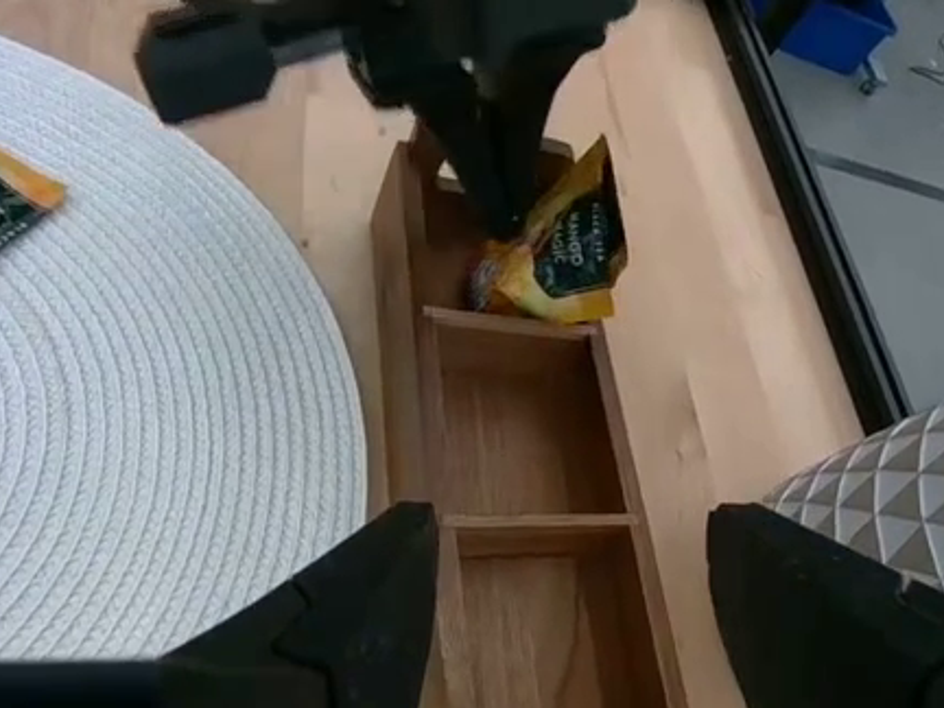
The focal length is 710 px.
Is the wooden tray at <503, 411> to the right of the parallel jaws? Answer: no
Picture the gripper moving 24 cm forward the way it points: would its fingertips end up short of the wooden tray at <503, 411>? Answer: no
